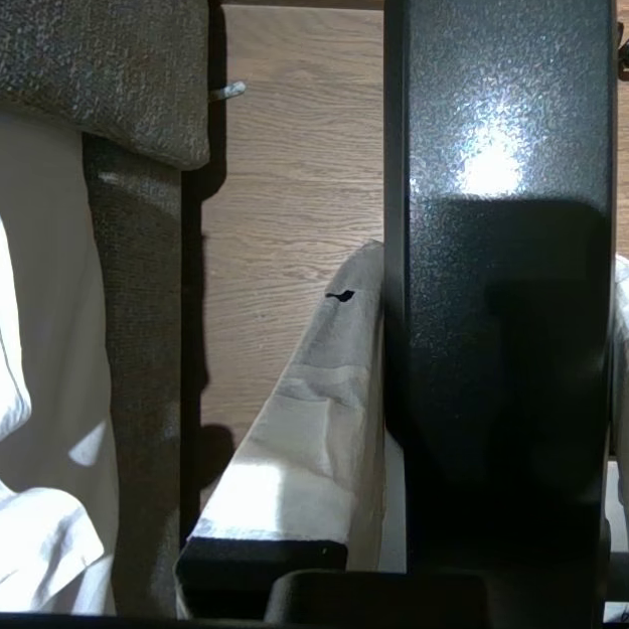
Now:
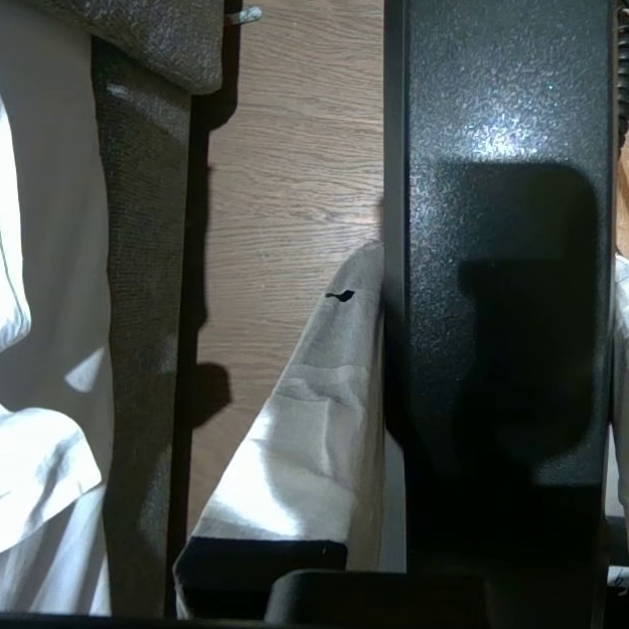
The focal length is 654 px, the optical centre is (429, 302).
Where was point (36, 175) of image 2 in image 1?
[33, 267]
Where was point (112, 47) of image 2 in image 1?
[101, 139]
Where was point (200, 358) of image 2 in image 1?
[204, 421]
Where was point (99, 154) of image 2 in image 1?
[93, 239]
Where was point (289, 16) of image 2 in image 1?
[271, 88]
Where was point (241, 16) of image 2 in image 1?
[225, 92]
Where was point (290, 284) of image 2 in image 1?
[287, 342]
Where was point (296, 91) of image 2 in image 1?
[282, 157]
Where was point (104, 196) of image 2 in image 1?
[99, 278]
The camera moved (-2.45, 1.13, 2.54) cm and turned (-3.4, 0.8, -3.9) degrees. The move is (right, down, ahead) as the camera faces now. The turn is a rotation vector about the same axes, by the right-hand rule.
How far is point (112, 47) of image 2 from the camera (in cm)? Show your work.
Same point in image 1: (101, 139)
Lens distortion: small
Corrected for the turn = (101, 139) rotated by (3.4, -0.8, 3.9) degrees = (97, 73)
Parallax in y = 73 − 47 = 26 px
Pixels from centre = 73 − 302 = -229 px
Depth = (focal length × move down − pixels from centre × move ahead) ÷ parallax = (654 × 1.13 − (-229) × 2.54) ÷ 26 = (739.02 − (-581.66)) ÷ 26 = 1320.68 ÷ 26 = 50.8 cm
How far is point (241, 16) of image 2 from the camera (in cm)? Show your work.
Same point in image 1: (225, 92)
Lens distortion: small
Corrected for the turn = (225, 92) rotated by (3.4, -0.8, 3.9) degrees = (227, 33)
Parallax in y = 33 − 16 = 17 px
Pixels from centre = 33 − 302 = -269 px
Depth = (focal length × move down − pixels from centre × move ahead) ÷ parallax = (654 × 1.13 − (-269) × 2.54) ÷ 17 = (739.02 − (-683.26)) ÷ 17 = 1422.28 ÷ 17 = 83.7 cm
